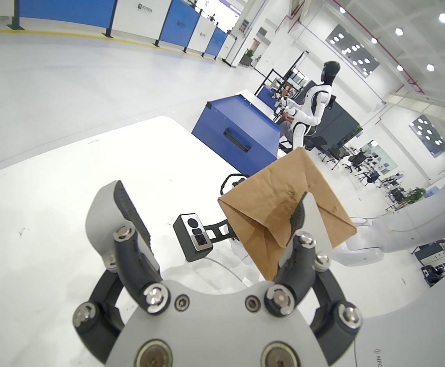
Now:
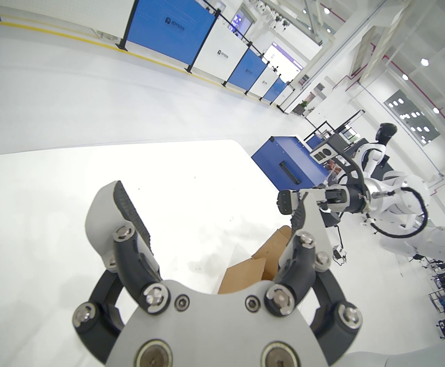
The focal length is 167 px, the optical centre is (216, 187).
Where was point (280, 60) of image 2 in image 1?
[215, 7]
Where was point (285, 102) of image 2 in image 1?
[230, 53]
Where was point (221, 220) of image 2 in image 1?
[157, 228]
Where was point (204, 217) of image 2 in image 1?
hidden
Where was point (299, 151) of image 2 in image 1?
[247, 111]
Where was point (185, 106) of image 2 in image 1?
[113, 81]
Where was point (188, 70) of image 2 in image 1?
[107, 35]
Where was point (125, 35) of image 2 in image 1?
[16, 12]
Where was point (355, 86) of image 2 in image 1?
[296, 26]
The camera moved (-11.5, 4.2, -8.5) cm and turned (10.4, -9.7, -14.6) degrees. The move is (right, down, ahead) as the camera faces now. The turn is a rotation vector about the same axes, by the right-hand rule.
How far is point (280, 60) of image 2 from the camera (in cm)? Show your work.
In image 1: (215, 7)
Lens distortion: too large to triangulate
Depth by eye ≈ 522.6 cm
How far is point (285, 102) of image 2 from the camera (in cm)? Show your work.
In image 1: (230, 53)
Lens distortion: too large to triangulate
Depth by eye ≈ 575.8 cm
